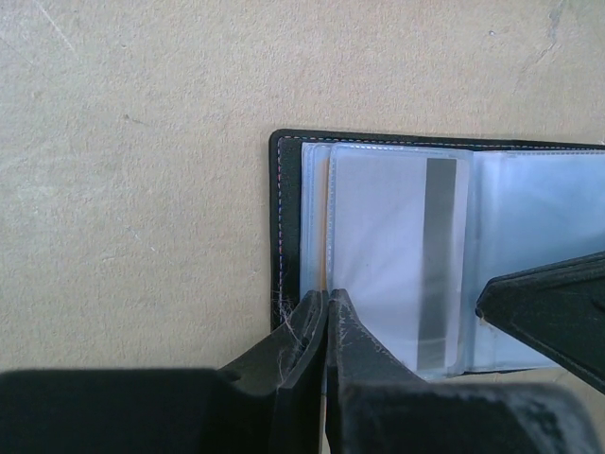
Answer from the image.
end effector tip to the grey strip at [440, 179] distance (cm):
6.2
